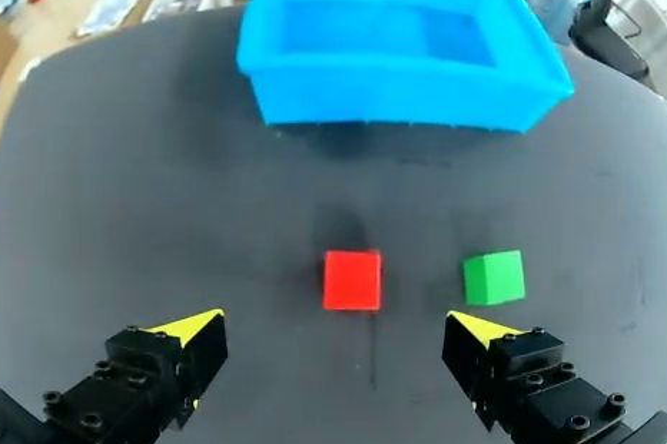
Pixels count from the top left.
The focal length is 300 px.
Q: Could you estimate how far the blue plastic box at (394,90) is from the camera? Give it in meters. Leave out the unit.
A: 0.178
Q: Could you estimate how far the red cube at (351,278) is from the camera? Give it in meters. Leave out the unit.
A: 0.157
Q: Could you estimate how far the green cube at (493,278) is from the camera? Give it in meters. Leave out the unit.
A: 0.159
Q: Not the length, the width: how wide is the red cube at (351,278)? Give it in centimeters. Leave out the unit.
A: 3.1
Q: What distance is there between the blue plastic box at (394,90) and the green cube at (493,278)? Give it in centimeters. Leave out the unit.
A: 13.0
